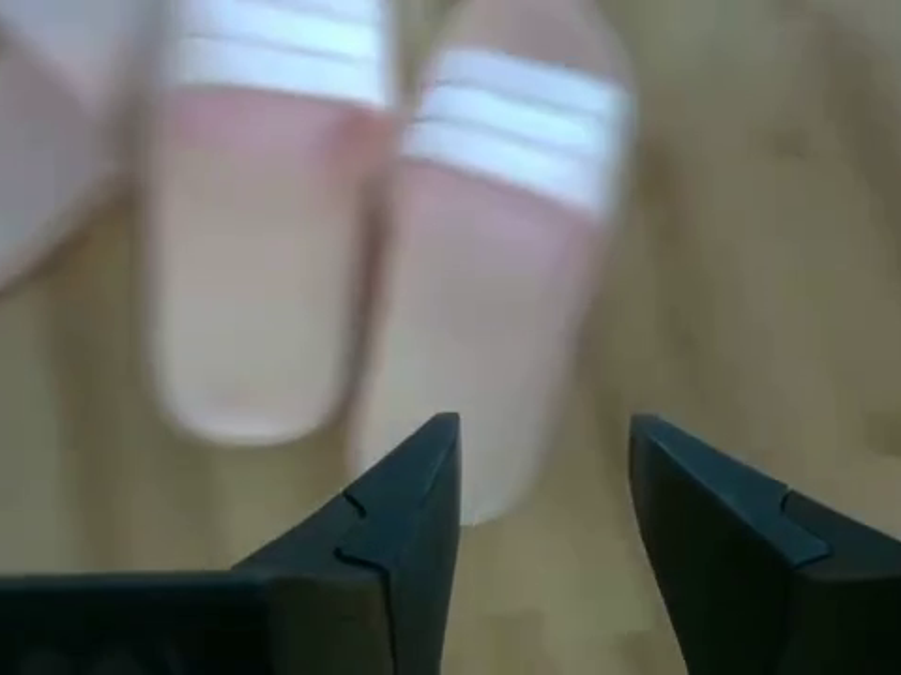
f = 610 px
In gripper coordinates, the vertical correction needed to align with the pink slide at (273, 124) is 5 centimetres up.
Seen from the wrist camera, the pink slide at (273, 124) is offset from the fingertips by 10 centimetres left.
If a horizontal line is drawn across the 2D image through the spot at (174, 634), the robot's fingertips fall above it.
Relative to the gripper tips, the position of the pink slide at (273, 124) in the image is higher.
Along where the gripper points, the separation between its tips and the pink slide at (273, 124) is 16 centimetres.
